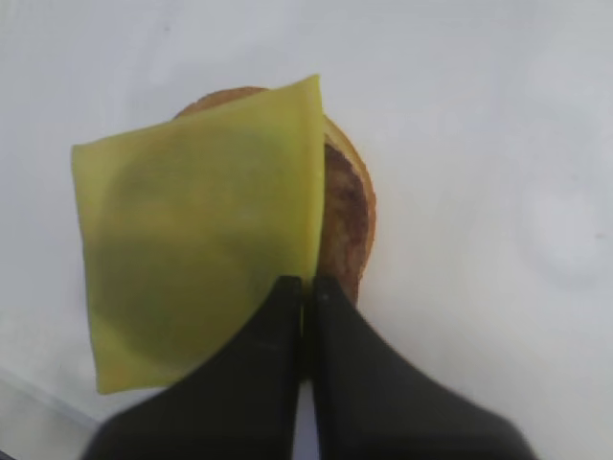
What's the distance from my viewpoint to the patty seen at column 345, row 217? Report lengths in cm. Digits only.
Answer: 13.9
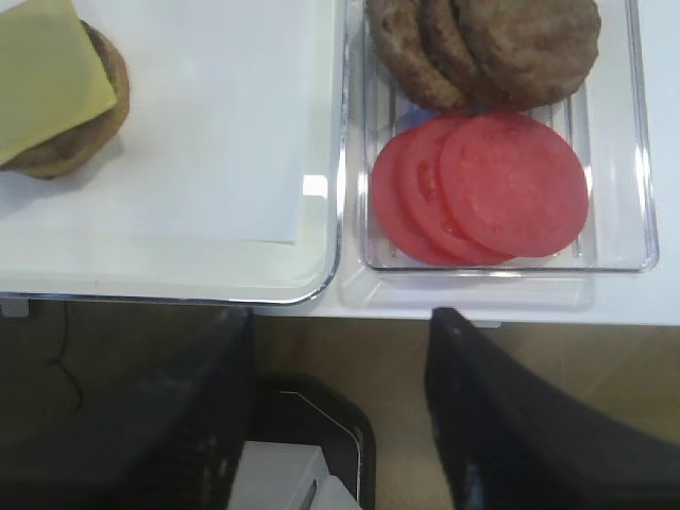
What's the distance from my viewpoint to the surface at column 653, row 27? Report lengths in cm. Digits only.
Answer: 30.1
